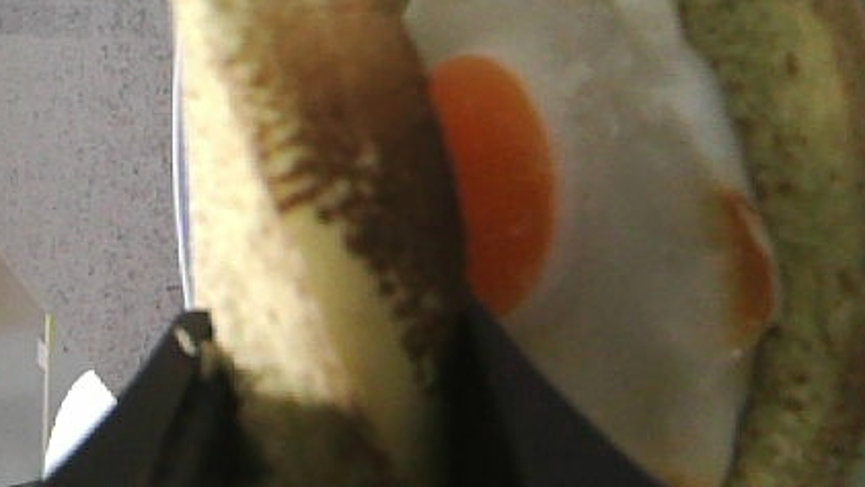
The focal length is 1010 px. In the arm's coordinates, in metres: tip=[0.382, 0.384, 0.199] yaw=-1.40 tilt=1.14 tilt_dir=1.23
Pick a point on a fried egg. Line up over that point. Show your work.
Fried egg: at (586, 192)
Spot straight below the gripper: (566, 357)
Offset right in the image ~ 0.005 m
Offset up in the image ~ 0.021 m
Image right, in the arm's axes = (cos(yaw), sin(yaw)) = (cos(-1.40), sin(-1.40)) = (0.170, -0.985)
Image up, in the arm's axes = (-sin(yaw), cos(yaw)) = (0.985, 0.170)
Move = offset right * image right + offset up * image up = 0.005 * (0.170, -0.985) + 0.021 * (0.985, 0.170) = (0.022, -0.001) m
New position = tip + move = (0.382, 0.384) + (0.022, -0.001) = (0.404, 0.383) m
Length of the move = sqrt(0.022**2 + (-0.001)**2) = 0.022 m
Lined up to begin with (within 0.02 m)? 0.022 >= 0.02, so no
